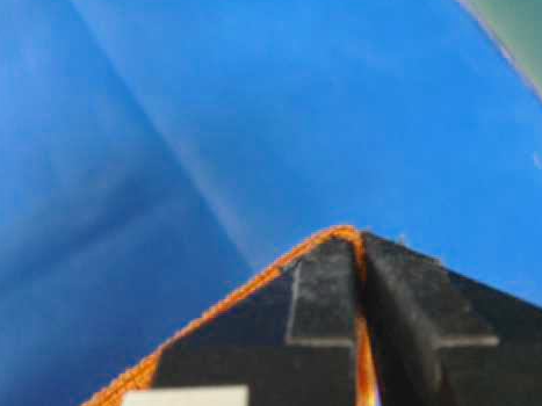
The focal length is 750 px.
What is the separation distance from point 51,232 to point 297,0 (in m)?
0.16

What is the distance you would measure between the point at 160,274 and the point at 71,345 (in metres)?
0.04

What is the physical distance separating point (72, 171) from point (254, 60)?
97mm

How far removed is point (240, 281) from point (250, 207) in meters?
0.03

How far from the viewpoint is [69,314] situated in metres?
0.31

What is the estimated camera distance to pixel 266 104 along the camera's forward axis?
0.35 metres

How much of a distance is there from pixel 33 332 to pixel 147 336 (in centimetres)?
4.6

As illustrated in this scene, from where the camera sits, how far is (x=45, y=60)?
343mm

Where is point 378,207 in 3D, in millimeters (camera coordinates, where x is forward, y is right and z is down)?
(339, 49, 2)

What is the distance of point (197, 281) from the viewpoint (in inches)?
12.56

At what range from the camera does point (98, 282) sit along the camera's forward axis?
1.035 feet

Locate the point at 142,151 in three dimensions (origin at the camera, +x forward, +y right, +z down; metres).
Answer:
(0.334, -0.056, -0.023)

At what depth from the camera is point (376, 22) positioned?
0.37m

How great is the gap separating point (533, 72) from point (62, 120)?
227 millimetres

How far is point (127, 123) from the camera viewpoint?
337 mm

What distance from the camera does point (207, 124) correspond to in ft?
1.12

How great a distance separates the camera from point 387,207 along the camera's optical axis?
1.115 feet

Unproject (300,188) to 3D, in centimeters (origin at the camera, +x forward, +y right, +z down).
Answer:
(33.8, 1.3, -0.6)
